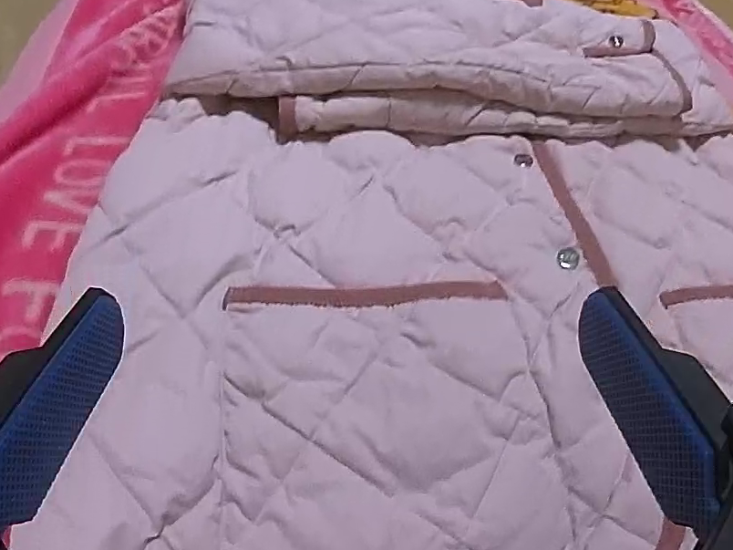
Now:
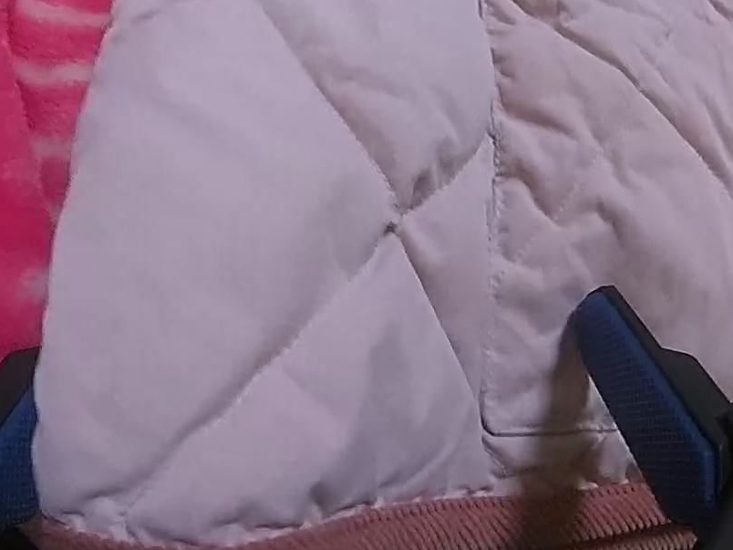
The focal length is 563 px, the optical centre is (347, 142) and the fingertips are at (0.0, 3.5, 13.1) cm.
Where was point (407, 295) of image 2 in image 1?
out of view
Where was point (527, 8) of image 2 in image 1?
[246, 393]
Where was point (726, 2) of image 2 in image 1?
[420, 333]
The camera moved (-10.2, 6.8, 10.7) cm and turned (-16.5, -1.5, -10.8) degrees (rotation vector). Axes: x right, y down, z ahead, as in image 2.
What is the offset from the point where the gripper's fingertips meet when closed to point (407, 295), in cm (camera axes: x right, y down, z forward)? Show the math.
Same point in image 1: out of view, so can't triangulate
Depth by eye ≈ 9.8 cm
Right of the camera = (x - centre x) · depth / focal length = (407 - 347) · 9.8 / 563 = 1.0 cm
Down from the camera = (y - centre y) · depth / focal length = (295 - 142) · 9.8 / 563 = 2.7 cm
Offset = (right, down, depth) - fingertips = (1.0, 2.7, 9.8) - (0.0, 3.5, 13.1) = (1.0, -0.8, -3.3) cm
Between the fingers? maybe
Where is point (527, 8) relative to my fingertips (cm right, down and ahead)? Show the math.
Same point in image 1: (246, 393)
Lens distortion: too large to triangulate
Depth by eye ≈ 13.9 cm
Right of the camera ≈ 4.7 cm
Down from the camera ≈ -3.5 cm
Offset = (right, down, depth) - fingertips = (4.7, -3.5, 13.9) - (0.0, 3.5, 13.1) = (4.7, -7.0, 0.8) cm
Between the fingers? no
